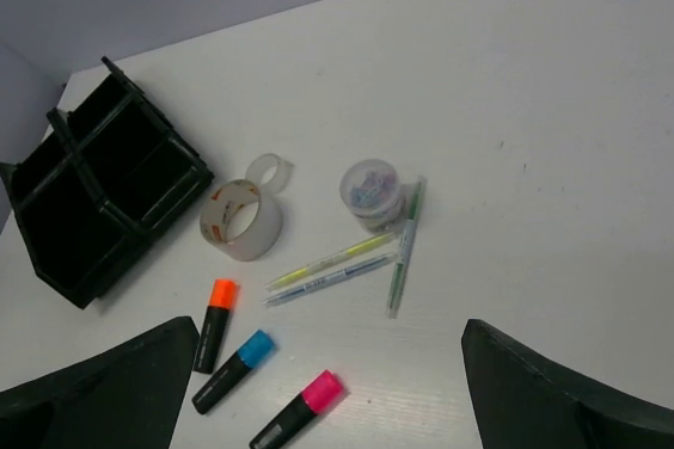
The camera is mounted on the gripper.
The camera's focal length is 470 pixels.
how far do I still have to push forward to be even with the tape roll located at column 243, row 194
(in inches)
13.6 inches.
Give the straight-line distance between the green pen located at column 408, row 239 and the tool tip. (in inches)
12.9 inches.
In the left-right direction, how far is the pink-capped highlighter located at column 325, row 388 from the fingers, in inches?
Left 0.5 inches.
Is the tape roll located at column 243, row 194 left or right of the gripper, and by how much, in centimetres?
Left 11.8 centimetres.
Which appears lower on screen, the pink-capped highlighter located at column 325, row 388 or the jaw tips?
The pink-capped highlighter located at column 325, row 388.
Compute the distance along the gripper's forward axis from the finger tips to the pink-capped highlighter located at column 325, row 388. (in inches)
4.4 inches.
